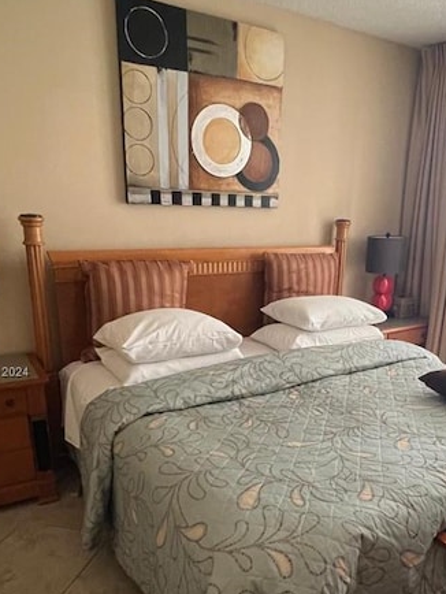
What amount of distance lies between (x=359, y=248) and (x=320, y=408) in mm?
2018

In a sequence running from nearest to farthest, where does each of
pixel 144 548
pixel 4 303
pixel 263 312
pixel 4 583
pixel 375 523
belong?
pixel 375 523
pixel 144 548
pixel 4 583
pixel 4 303
pixel 263 312

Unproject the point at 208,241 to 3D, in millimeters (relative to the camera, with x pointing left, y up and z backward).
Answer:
(64, 305, -3112)

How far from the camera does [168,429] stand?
173cm

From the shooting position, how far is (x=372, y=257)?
11.3ft

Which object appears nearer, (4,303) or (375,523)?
(375,523)

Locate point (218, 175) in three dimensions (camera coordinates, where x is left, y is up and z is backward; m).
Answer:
(0.00, 0.67, -3.03)

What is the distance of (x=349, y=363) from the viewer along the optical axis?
2362 mm

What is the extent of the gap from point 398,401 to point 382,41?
264 centimetres

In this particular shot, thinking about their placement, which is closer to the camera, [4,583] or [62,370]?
[4,583]

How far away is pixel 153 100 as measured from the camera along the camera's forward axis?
2824 mm

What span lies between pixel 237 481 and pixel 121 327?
1.22 metres

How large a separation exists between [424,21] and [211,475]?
9.85ft

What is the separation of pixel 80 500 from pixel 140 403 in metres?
0.91

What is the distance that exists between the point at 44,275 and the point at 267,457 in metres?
1.67

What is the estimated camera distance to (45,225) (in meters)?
2.70

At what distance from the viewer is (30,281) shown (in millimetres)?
2557

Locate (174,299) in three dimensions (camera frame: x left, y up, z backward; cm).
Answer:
(25, -4, -277)

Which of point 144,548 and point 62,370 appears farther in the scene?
point 62,370

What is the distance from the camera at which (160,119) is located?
2.85 m

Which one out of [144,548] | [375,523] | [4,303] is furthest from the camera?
[4,303]

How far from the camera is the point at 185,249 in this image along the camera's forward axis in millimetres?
2990

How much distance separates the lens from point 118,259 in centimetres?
282
